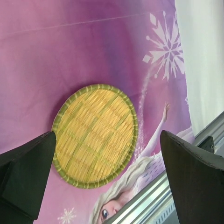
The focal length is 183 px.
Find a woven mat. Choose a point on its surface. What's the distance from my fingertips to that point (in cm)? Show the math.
Where the fingertips would meet: pixel (107, 135), depth: about 14.9 cm
Woven mat: pixel (95, 135), depth: about 32.0 cm
Forward = object depth - fingertip depth = 32.0 - 14.9 = 17.1 cm
Right of the fingertips: about -1.9 cm
Down from the fingertips: about 2.2 cm
Total distance = sqrt(forward^2 + right^2 + down^2) = sqrt(17.1^2 + (-1.9)^2 + 2.2^2) = 17.3 cm
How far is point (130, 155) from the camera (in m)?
0.358
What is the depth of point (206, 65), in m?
0.537
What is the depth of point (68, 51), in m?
0.278
